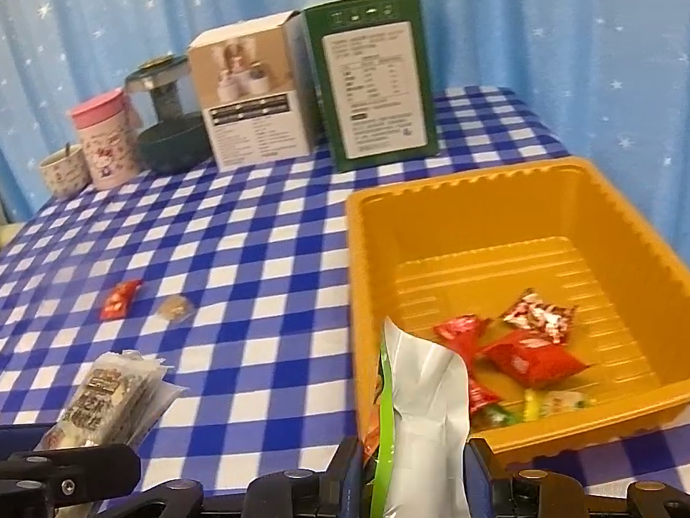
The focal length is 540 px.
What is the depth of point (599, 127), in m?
0.872
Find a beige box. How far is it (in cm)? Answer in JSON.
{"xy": [254, 88], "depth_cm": 61.4}
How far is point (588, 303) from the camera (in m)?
0.397
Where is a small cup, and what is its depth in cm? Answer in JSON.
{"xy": [63, 171], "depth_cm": 70.4}
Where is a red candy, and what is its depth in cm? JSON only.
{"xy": [523, 356], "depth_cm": 33.0}
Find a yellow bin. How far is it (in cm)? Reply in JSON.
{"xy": [440, 249], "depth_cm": 45.9}
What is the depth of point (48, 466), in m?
0.117
